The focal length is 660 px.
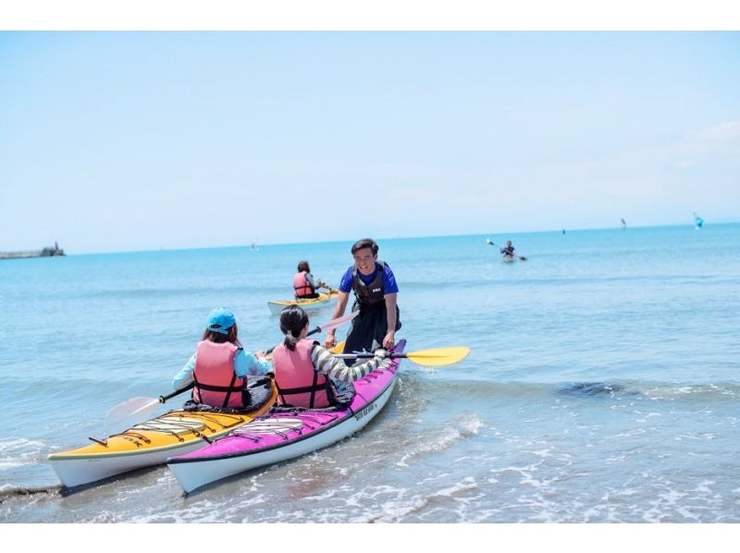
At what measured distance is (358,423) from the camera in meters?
7.55

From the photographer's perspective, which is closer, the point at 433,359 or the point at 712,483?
the point at 712,483

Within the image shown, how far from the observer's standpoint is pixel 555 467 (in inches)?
248

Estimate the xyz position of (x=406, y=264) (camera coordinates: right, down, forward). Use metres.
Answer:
(3.41, -1.08, 61.66)

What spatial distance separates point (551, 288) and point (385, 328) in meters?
18.9

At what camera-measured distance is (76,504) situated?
18.9ft

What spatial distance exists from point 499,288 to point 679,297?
348 inches

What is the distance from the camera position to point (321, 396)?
23.0 ft

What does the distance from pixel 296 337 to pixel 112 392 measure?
5.83 m

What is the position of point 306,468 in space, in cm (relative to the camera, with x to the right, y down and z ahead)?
(-62, 187, 645)

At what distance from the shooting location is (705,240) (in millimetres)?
75188

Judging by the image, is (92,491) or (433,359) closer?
(92,491)

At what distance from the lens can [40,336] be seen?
2000 centimetres

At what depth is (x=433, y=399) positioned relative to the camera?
949 cm

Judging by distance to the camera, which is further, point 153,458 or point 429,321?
point 429,321

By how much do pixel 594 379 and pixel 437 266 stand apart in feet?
143

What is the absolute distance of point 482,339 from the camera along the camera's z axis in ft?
47.5

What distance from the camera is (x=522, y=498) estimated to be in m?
5.53

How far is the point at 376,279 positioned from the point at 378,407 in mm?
1602

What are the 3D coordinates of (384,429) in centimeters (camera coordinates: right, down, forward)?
(17, 182, 785)

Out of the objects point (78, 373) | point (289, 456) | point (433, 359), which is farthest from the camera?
point (78, 373)

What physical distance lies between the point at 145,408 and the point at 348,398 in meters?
2.23

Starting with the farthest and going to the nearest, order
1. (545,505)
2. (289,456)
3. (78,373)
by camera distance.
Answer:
(78,373), (289,456), (545,505)
